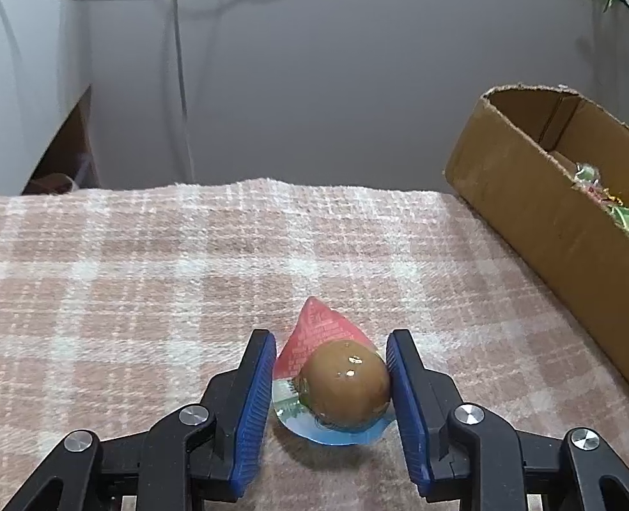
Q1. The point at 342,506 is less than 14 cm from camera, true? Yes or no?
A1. Yes.

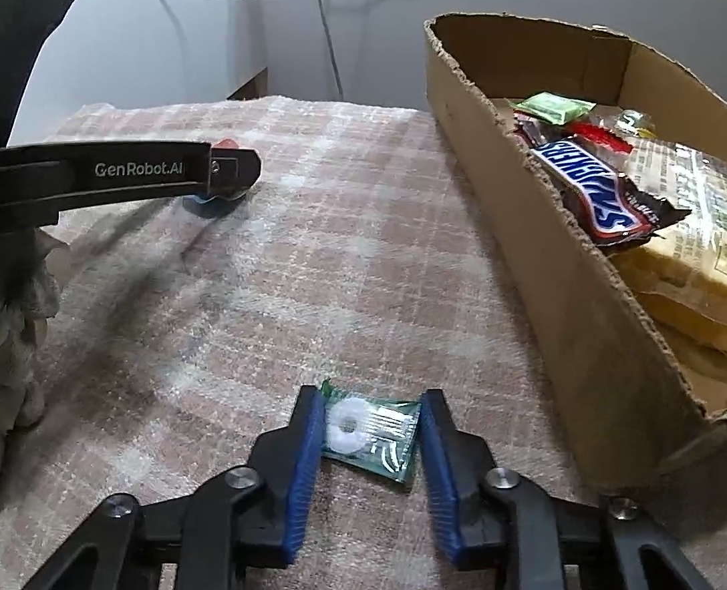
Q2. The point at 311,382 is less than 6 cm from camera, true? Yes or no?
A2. No.

